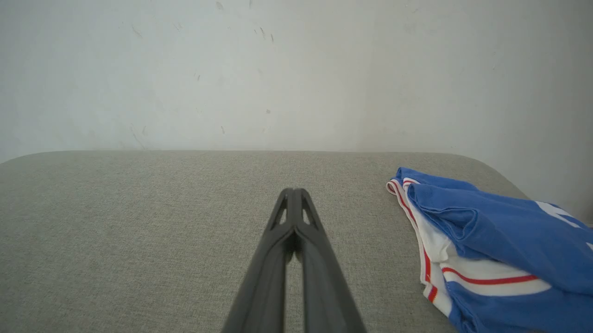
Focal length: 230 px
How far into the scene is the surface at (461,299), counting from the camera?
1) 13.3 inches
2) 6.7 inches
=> 2)
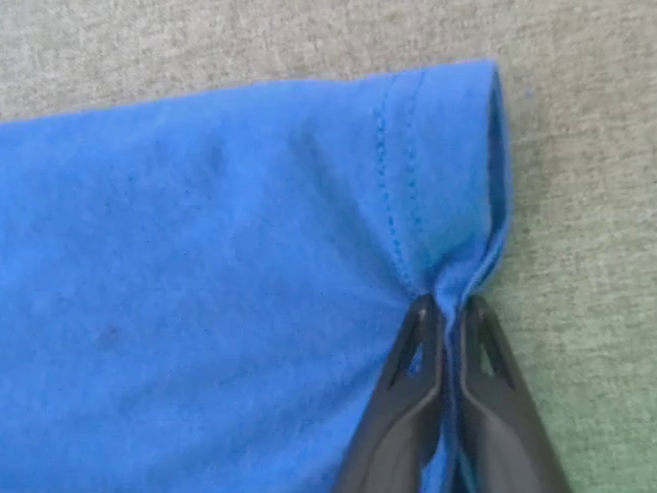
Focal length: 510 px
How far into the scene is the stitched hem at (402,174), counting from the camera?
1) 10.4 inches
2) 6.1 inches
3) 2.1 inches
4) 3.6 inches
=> 4)
